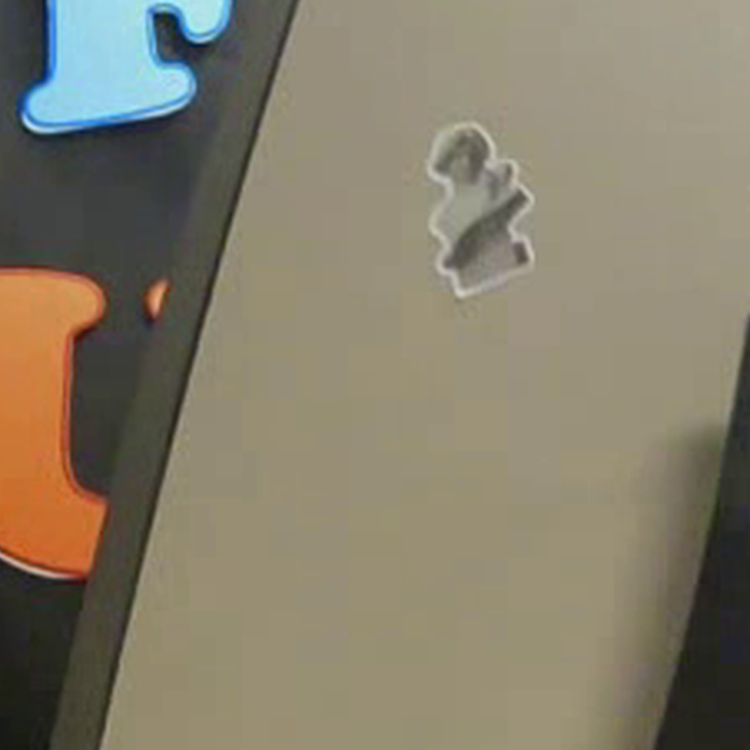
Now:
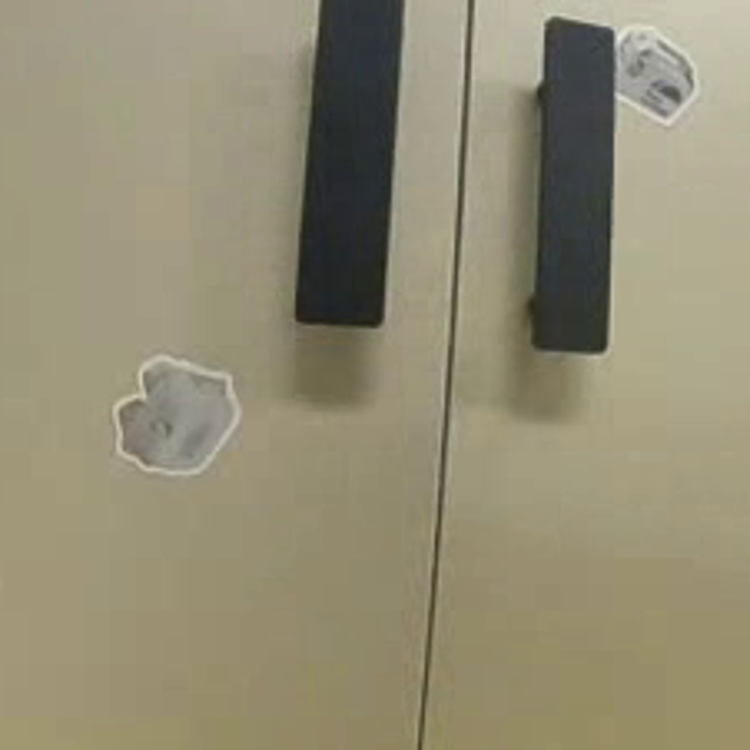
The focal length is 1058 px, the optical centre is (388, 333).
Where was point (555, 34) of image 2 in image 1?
out of view
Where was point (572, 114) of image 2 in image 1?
out of view
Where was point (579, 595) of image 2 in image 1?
out of view
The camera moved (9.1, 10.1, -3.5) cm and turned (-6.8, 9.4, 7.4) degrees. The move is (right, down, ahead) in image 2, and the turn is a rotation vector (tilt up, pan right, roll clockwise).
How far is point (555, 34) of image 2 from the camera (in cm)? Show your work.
Match in image 1: out of view, so can't triangulate
Estimated depth: about 38.2 cm
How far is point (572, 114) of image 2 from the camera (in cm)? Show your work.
Match in image 1: out of view, so can't triangulate
Estimated depth: about 37.7 cm
